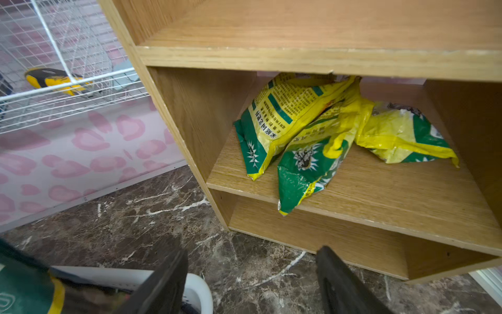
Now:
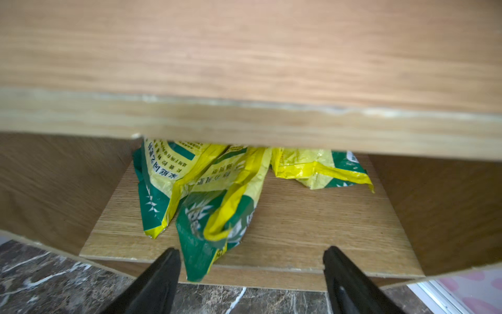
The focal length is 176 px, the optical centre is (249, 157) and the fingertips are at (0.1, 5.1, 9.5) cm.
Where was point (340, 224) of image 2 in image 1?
[415, 195]
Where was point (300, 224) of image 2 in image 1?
[374, 189]
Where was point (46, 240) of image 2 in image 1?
[197, 164]
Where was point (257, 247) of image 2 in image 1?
[334, 200]
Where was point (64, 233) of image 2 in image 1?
[203, 164]
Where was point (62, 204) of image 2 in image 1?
[204, 144]
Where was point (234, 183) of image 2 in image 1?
[335, 133]
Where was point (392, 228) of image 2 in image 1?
[477, 208]
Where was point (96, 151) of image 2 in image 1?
[219, 116]
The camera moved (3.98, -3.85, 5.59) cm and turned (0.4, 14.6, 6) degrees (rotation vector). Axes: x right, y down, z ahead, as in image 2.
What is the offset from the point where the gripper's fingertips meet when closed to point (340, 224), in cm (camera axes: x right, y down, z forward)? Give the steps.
Same point in image 1: (415, 195)
Lens distortion: small
With the camera's turn undone = (415, 195) rotated by (-0.4, -14.6, -6) degrees = (348, 177)
Disparity in y = 177 - 224 = -47 px
Pixels from centre = 177 - 157 = 20 px
Depth = (focal length * move down - pixels from centre * move ahead) / disparity = (176 * (-3.85) - 20 * 5.59) / (-47) = (-677.6 - 111.8) / (-47) = -789.4 / (-47) = 16.8 cm
Right of the camera ≈ 8.7 cm
Down from the camera ≈ 5.9 cm
Offset = (right, down, depth) - fingertips = (8.7, 5.9, 16.8) - (0.1, 5.1, 9.5) = (8.6, 0.8, 7.3) cm
Would closing now pinch that exact spot? no
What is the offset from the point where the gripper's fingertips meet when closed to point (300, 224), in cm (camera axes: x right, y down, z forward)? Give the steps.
Same point in image 1: (374, 189)
Lens distortion: small
With the camera's turn undone = (374, 189) rotated by (-0.4, -14.6, -6) degrees = (318, 177)
Disparity in y = 177 - 224 = -47 px
Pixels from centre = 177 - 157 = 20 px
Depth = (focal length * move down - pixels from centre * move ahead) / disparity = (176 * (-3.85) - 20 * 5.59) / (-47) = (-677.6 - 111.8) / (-47) = -789.4 / (-47) = 16.8 cm
Right of the camera ≈ 4.9 cm
Down from the camera ≈ 5.9 cm
Offset = (right, down, depth) - fingertips = (4.9, 5.9, 16.8) - (0.1, 5.1, 9.5) = (4.8, 0.8, 7.3) cm
Would closing now pinch that exact spot? no
